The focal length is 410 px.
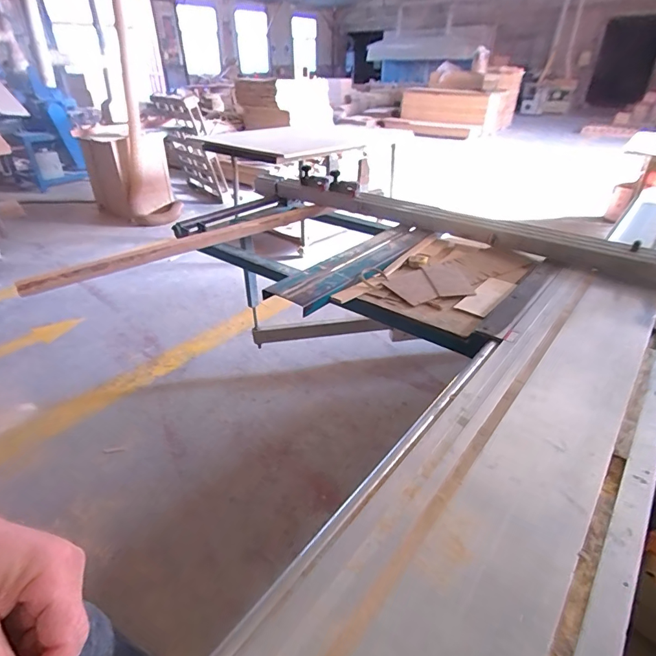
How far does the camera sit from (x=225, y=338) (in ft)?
7.520

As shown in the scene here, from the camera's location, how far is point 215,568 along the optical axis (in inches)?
51.83

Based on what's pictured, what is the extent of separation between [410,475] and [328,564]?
0.550 feet

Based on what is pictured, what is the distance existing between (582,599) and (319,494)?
1.181 metres

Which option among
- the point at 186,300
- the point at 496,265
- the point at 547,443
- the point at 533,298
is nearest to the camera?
the point at 547,443

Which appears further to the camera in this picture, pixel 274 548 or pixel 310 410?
pixel 310 410

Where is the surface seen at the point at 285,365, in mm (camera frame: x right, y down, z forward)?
(-224, 199, 2200)

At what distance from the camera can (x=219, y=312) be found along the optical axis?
2.570 metres

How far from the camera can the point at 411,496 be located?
22.15 inches

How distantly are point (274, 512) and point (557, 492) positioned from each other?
113.5cm

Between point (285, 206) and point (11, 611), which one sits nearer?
point (11, 611)

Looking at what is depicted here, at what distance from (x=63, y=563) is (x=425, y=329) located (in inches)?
33.96

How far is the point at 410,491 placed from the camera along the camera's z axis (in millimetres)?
570

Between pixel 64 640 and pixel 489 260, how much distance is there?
1.294m

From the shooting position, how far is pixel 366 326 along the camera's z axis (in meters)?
2.291

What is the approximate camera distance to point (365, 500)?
22.40 inches

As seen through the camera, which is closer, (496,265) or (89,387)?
(496,265)

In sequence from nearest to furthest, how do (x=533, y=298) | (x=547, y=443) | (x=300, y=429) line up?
1. (x=547, y=443)
2. (x=533, y=298)
3. (x=300, y=429)

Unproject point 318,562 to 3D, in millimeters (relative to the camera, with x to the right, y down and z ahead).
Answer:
(-11, 284, 503)

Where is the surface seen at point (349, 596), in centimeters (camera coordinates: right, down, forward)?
(2.4, 30.1, 46.4)

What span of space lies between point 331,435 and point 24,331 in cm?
173.9

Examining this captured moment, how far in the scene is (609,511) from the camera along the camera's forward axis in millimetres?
551

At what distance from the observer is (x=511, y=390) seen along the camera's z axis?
748mm
